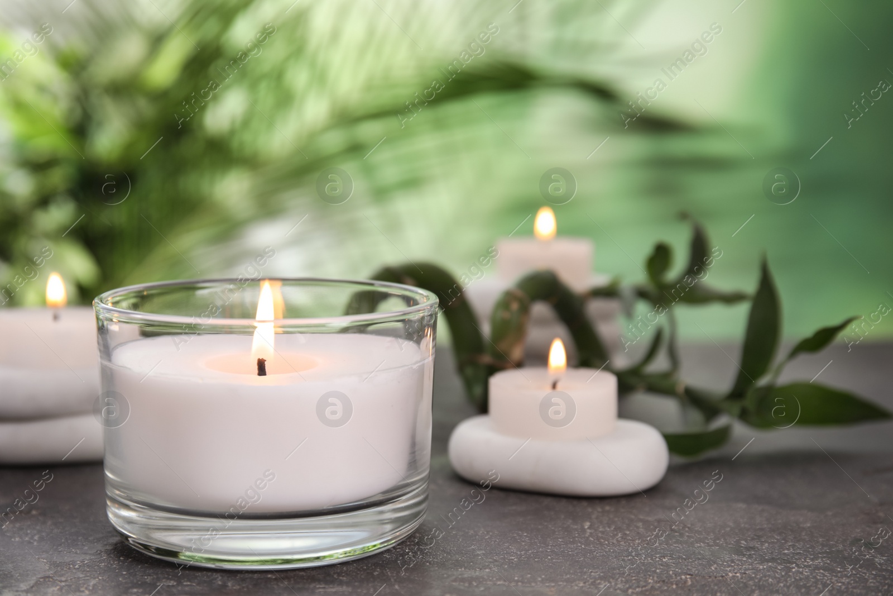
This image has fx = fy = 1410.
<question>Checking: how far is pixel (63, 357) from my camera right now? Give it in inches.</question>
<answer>18.2 in</answer>
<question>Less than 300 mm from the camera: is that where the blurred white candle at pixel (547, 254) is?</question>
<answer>no</answer>
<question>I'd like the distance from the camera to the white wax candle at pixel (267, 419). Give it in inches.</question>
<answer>14.6 in</answer>
